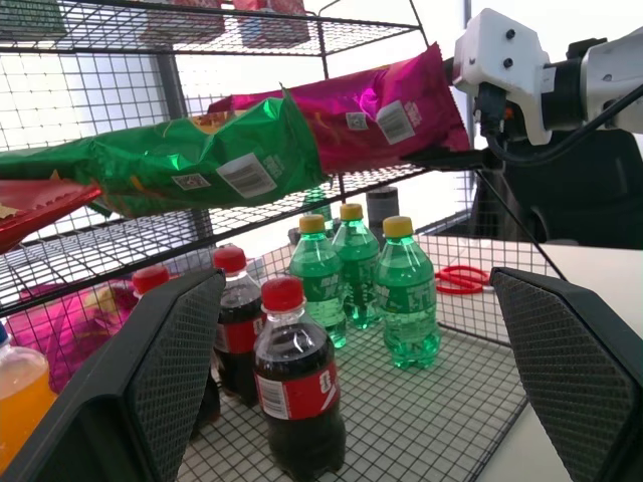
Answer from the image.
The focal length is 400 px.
Less than 500 mm between the lens and the bag @ (x=372, y=105)? Write 1 for yes and 0 for no.

1

What's the depth of the spot at (x=418, y=81) in this frame in millimeters? Number only.

251

Report the depth value at the spot at (x=100, y=276). [millimeters] Number only.

181

The spot at (x=401, y=303) is how far from the camera in millimeters? Number only.

386

